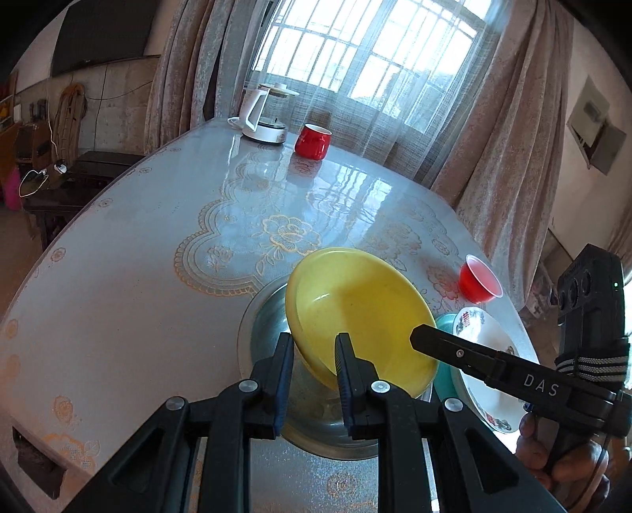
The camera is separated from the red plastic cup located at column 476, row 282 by 0.386 metres.
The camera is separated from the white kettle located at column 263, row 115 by 0.568 metres.
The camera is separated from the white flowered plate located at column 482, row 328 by 0.305 metres.
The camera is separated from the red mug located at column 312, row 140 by 0.568 metres.
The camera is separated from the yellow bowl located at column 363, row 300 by 0.195 metres.
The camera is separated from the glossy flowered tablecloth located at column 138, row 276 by 0.217 metres.
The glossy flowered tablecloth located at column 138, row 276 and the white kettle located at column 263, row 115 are 0.578 metres apart.
